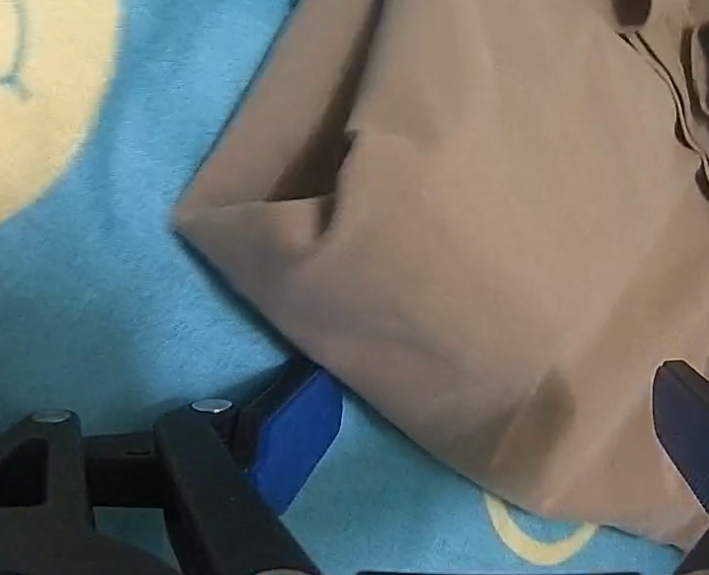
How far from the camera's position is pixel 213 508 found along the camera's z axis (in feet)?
0.268

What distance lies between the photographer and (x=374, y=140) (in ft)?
0.476

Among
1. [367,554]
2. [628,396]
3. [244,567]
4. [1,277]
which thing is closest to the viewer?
[244,567]

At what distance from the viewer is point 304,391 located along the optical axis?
0.140m

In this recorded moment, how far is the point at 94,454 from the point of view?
0.099m

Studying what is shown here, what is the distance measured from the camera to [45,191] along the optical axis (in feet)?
0.427

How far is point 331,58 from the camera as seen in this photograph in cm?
16.2

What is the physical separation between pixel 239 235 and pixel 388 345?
4.0 centimetres

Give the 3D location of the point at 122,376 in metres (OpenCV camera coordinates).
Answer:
(-0.047, 0.019, 0.143)

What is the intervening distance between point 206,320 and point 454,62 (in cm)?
8.0

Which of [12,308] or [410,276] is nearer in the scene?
[12,308]

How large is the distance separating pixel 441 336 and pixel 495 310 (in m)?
0.015

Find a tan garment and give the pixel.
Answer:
[495, 141]

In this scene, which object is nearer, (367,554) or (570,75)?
(367,554)

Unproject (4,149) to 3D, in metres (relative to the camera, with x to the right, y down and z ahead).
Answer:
(-0.066, -0.023, 0.125)

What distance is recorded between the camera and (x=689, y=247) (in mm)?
244

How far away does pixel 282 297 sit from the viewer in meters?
0.149

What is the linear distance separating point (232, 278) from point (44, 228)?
1.59 inches
